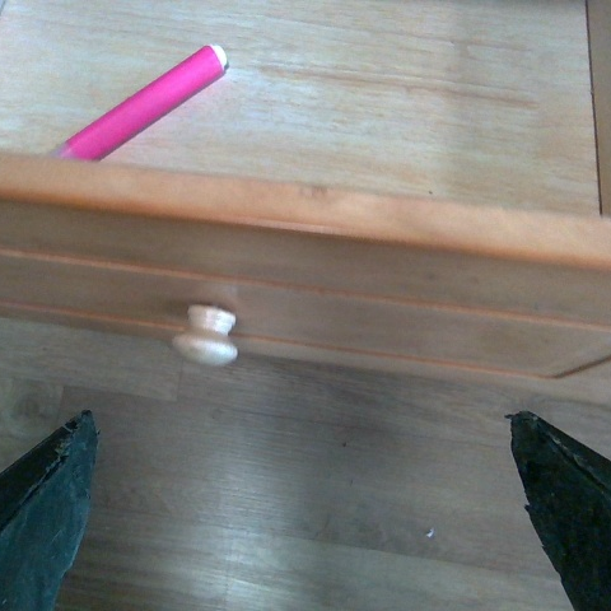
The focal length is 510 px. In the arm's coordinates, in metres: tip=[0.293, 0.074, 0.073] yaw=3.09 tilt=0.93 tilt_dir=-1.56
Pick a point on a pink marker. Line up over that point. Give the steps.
Pink marker: pixel (141, 105)
Spot straight below the gripper: (289, 505)
Offset right in the image: about -0.075 m
Offset up in the image: about 0.180 m
Image right, in the arm's axes = (cos(yaw), sin(yaw)) = (cos(3.09), sin(3.09)) = (-0.999, 0.052)
Image up, in the arm's axes = (-sin(yaw), cos(yaw)) = (-0.052, -0.999)
Move = offset right * image right + offset up * image up = -0.075 * (-0.999, 0.052) + 0.180 * (-0.052, -0.999) = (0.066, -0.184) m
New position = tip + move = (0.293, 0.074) + (0.066, -0.184) = (0.359, -0.110) m
Distance to move = sqrt(0.066^2 + (-0.184)^2) = 0.195 m
Lined up already (within 0.02 m)? 0.195 >= 0.02, so no
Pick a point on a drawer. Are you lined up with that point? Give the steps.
Drawer: pixel (381, 320)
Spot straight below the gripper: (289, 505)
Offset right in the image: about 0.032 m
Offset up in the image: about 0.049 m
Image right, in the arm's axes = (cos(yaw), sin(yaw)) = (cos(3.09), sin(3.09)) = (-0.999, 0.052)
Image up, in the arm's axes = (-sin(yaw), cos(yaw)) = (-0.052, -0.999)
Move = offset right * image right + offset up * image up = 0.032 * (-0.999, 0.052) + 0.049 * (-0.052, -0.999) = (-0.035, -0.047) m
New position = tip + move = (0.293, 0.074) + (-0.035, -0.047) = (0.258, 0.027) m
Distance to move = sqrt((-0.035)^2 + (-0.047)^2) = 0.059 m
Lined up (within 0.02 m)? 0.059 >= 0.02, so no
